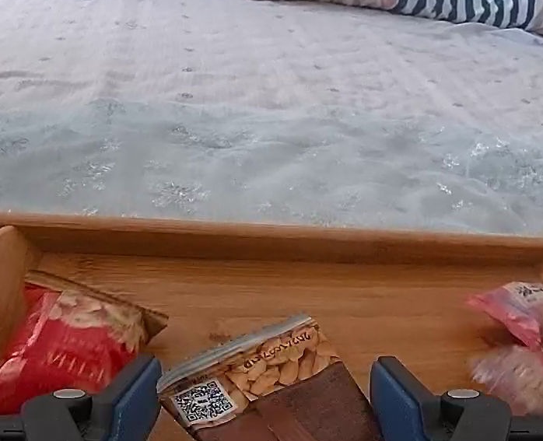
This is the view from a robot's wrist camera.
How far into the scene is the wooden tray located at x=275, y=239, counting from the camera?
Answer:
0.308 m
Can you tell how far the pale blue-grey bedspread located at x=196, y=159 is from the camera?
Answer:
0.404 m
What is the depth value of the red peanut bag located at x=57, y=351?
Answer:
0.187 m
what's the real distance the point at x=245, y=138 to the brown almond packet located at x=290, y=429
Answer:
0.332 m
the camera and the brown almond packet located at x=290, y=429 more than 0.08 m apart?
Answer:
yes
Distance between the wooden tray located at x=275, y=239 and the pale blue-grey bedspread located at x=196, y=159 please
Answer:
0.122 m
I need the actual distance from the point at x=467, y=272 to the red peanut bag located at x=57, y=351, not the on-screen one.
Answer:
0.242 m
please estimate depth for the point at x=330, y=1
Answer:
1.060 m
